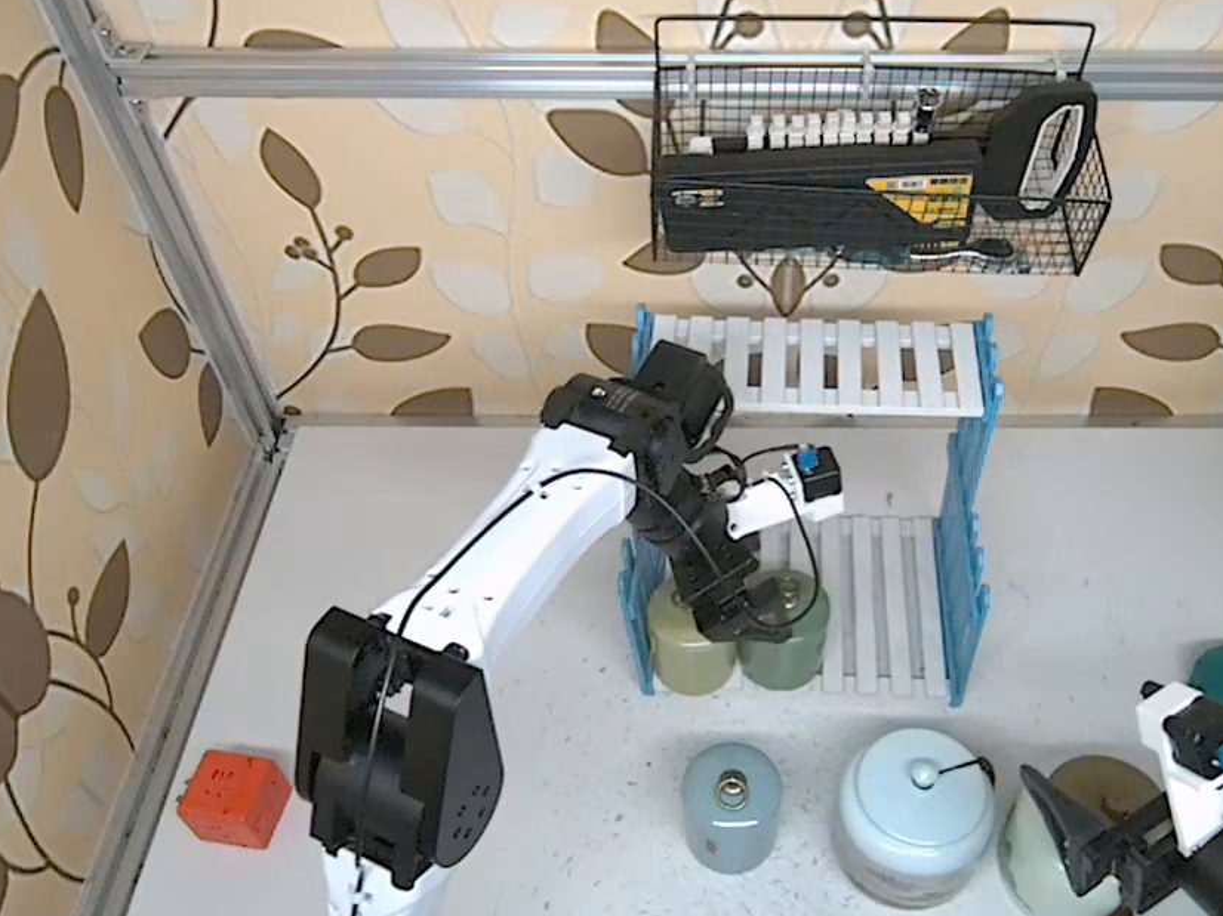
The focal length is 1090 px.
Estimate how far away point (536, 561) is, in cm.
59.4
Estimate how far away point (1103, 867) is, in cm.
62.6
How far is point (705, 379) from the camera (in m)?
0.772
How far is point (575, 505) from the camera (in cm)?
62.3
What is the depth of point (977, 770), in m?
0.841
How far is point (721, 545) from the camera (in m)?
0.801
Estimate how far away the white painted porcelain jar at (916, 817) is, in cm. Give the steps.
Opposite edges: (916, 727), (916, 907)
True size ~ 13.5 cm
Size in pixels = 907 - 727 = 180 px
Distance from the camera = focal length * true size / size in pixels = 1090 * 13.5 / 180 = 81.8 cm
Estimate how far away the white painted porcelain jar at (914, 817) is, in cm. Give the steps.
Opposite edges: (834, 817), (994, 817)
True size ~ 12.0 cm
Size in pixels = 994 - 834 = 160 px
Distance from the camera = focal length * true size / size in pixels = 1090 * 12.0 / 160 = 81.8 cm
